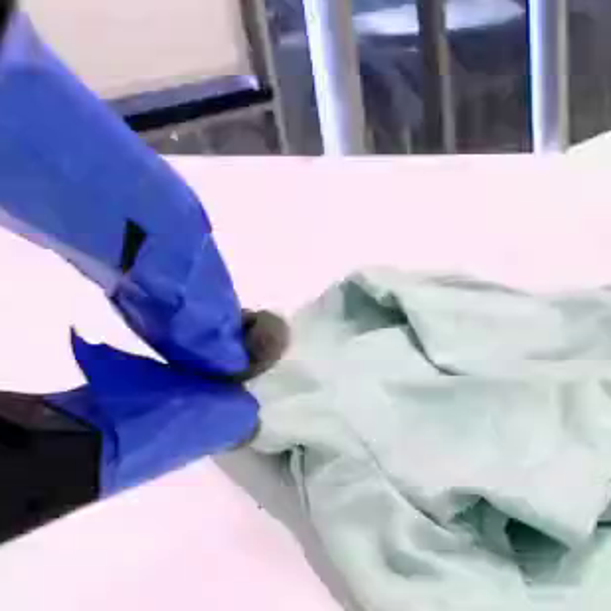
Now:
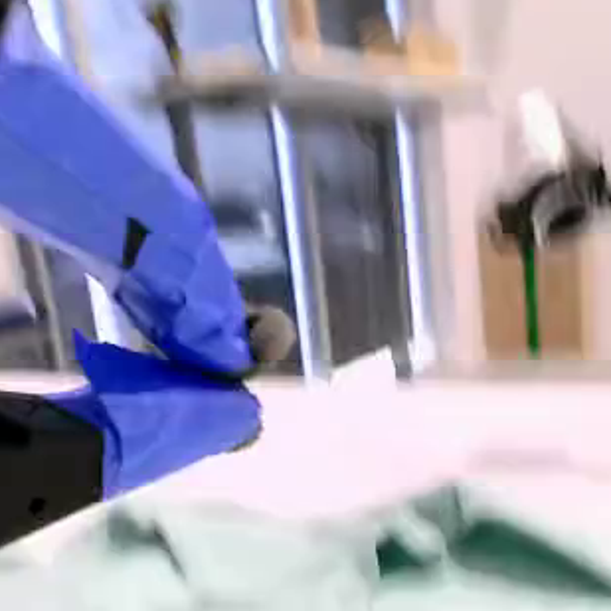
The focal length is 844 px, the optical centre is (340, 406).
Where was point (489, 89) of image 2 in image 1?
out of view
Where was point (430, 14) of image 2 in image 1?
out of view
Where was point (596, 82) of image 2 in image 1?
out of view
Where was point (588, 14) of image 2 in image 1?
out of view
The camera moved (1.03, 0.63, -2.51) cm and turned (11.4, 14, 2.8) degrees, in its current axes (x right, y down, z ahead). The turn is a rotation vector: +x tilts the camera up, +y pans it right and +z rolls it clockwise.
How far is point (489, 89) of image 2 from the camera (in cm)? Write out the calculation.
In image 1: out of view, so can't triangulate
Depth by eye ≈ 215.7 cm
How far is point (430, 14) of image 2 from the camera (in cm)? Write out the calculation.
In image 1: out of view, so can't triangulate
Depth by eye ≈ 218.3 cm
